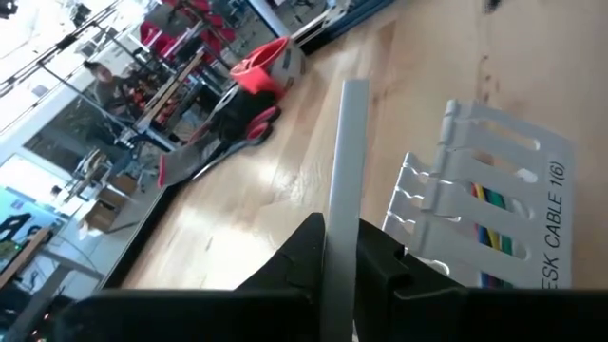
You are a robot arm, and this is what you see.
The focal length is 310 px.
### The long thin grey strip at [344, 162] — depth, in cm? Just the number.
8.9

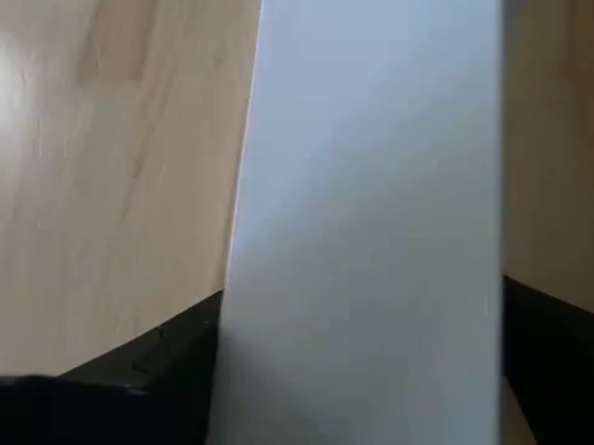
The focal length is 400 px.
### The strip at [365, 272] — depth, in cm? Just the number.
7.8

